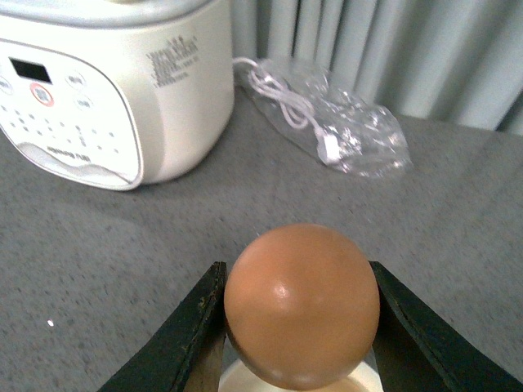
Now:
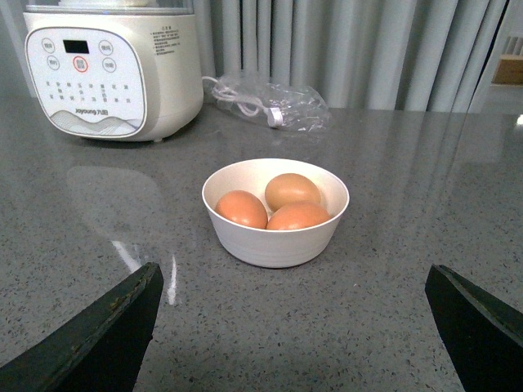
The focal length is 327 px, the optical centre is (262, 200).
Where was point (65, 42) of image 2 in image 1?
[14, 61]
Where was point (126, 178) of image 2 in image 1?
[109, 268]
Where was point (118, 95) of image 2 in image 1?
[102, 143]
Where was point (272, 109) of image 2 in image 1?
[326, 138]
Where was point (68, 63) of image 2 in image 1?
[24, 90]
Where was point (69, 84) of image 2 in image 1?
[31, 116]
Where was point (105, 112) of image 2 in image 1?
[87, 158]
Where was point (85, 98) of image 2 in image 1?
[57, 137]
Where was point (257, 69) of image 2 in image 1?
[314, 53]
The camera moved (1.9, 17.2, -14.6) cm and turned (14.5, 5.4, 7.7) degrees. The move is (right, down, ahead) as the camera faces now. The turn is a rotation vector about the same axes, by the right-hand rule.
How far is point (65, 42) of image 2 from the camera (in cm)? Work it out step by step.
Match in image 1: (14, 61)
Lens distortion: small
With the camera's turn undone = (14, 61) rotated by (-14.5, -5.4, -7.7) degrees = (-32, 180)
Disparity in y = 180 - 42 = 138 px
Pixels from centre = 180 - 200 = -20 px
Depth = (focal length * move down - pixels from centre * move ahead) / disparity = (327 * 17.2 - (-20) * (-14.6)) / 138 = (5624.4 - 292) / 138 = 5332.4 / 138 = 38.6 cm
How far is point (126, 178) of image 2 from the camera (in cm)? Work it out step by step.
Match in image 1: (109, 268)
Lens distortion: small
With the camera's turn undone = (109, 268) rotated by (-14.5, -5.4, -7.7) degrees = (69, 394)
Disparity in y = 394 - 178 = 216 px
Pixels from centre = 394 - 200 = 194 px
Depth = (focal length * move down - pixels from centre * move ahead) / disparity = (327 * 17.2 - 194 * (-14.6)) / 216 = (5624.4 - (-2832.4)) / 216 = 8456.8 / 216 = 39.2 cm
